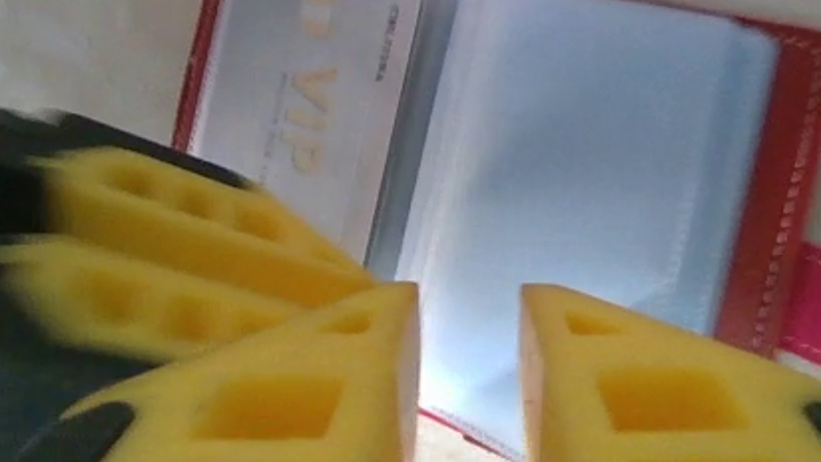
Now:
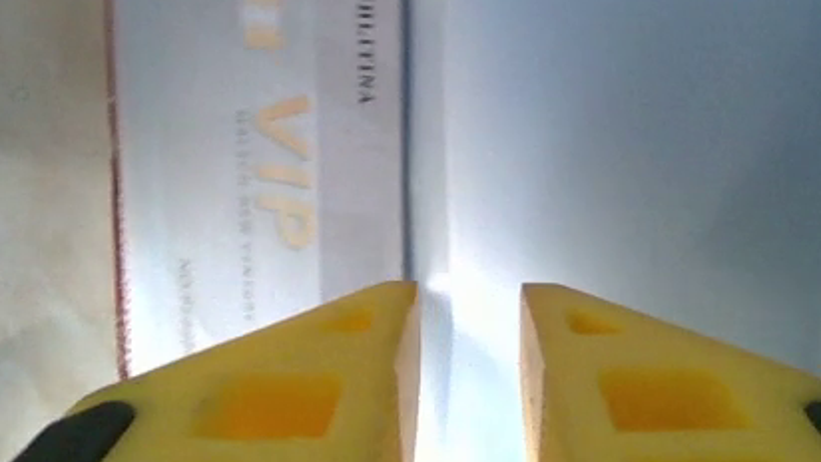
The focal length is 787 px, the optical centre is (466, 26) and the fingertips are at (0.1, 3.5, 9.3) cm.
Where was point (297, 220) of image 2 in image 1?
[309, 153]
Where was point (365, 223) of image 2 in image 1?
[358, 160]
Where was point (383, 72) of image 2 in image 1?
[394, 62]
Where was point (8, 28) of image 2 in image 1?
out of view
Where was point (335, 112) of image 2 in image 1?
[354, 83]
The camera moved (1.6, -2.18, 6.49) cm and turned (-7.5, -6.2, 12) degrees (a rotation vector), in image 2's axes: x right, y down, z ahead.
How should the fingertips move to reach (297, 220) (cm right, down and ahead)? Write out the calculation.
Same point in image 1: (309, 153)
Lens distortion: small
Corrected for the turn = (309, 153) rotated by (7.5, 6.2, -12) degrees = (415, 69)
Disparity in y = 69 − 220 = -151 px
Pixels from centre = 69 − 26 = 43 px
Depth = (focal length × move down − pixels from centre × move ahead) / disparity = (787 × (-2.18) − 43 × 6.49) / (-151) = (-1715.66 − 279.07) / (-151) = -1994.73 / (-151) = 13.2 cm
Right of the camera = (x − centre x) × depth / focal length = (297 − 466) × 13.2 / 787 = -2.8 cm
Down from the camera = (y − centre y) × depth / focal length = (220 − 26) × 13.2 / 787 = 3.3 cm
Offset = (right, down, depth) − fingertips = (-2.8, 3.3, 13.2) − (0.1, 3.5, 9.3) = (-2.9, -0.2, 3.9) cm
Is that point where the fingertips would close? no
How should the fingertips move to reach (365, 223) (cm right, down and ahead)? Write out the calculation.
Same point in image 1: (358, 160)
Lens distortion: small
Corrected for the turn = (358, 160) rotated by (7.5, 6.2, -12) degrees = (463, 66)
Disparity in y = 66 − 223 = -157 px
Pixels from centre = 66 − 26 = 40 px
Depth = (focal length × move down − pixels from centre × move ahead) / disparity = (787 × (-2.18) − 40 × 6.49) / (-157) = (-1715.66 − 259.6) / (-157) = -1975.26 / (-157) = 12.6 cm
Right of the camera = (x − centre x) × depth / focal length = (365 − 466) × 12.6 / 787 = -1.6 cm
Down from the camera = (y − centre y) × depth / focal length = (223 − 26) × 12.6 / 787 = 3.2 cm
Offset = (right, down, depth) − fingertips = (-1.6, 3.2, 12.6) − (0.1, 3.5, 9.3) = (-1.7, -0.3, 3.3) cm
Is that point where the fingertips would close? no
